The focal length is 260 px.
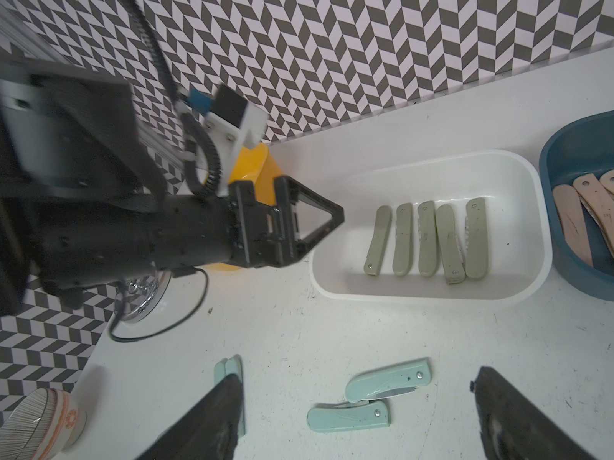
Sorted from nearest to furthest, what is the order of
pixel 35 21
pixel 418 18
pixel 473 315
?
1. pixel 473 315
2. pixel 418 18
3. pixel 35 21

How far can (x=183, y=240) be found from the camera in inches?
7.89

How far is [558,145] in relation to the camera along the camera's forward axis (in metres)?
0.237

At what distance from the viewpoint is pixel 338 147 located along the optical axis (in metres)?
0.495

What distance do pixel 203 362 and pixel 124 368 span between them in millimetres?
198

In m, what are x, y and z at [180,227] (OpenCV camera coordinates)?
(-0.090, -0.001, 0.200)

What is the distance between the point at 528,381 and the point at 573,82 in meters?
0.378

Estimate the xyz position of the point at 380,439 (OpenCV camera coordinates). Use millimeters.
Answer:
(73, 195, 244)

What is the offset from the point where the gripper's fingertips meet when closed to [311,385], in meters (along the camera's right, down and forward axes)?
(-0.009, 0.120, 0.213)

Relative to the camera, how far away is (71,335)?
63.4 centimetres

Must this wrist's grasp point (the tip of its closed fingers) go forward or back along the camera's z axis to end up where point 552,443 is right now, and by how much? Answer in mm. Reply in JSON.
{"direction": "back", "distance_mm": 40}

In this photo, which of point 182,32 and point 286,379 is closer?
point 286,379

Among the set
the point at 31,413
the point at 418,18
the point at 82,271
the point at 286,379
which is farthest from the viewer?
the point at 31,413

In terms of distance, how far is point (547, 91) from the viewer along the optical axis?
333 millimetres

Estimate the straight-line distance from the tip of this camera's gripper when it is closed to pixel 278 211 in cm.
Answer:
14.5

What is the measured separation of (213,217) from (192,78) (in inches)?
19.57

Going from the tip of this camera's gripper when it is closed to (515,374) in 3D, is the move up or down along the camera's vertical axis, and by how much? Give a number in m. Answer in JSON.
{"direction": "down", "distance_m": 0.071}

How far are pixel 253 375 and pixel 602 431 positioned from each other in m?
0.352

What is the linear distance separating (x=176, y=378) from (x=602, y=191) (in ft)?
1.943

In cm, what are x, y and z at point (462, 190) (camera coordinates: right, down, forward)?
(19.7, -4.7, 30.6)

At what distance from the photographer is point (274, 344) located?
35.7 cm

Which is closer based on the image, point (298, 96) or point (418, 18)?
point (418, 18)

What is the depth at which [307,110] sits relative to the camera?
0.563m

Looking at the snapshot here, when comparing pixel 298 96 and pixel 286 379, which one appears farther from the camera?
pixel 298 96

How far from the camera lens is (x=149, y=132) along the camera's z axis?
750 millimetres

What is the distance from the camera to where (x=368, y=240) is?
14.12 inches

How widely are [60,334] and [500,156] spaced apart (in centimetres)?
87.2
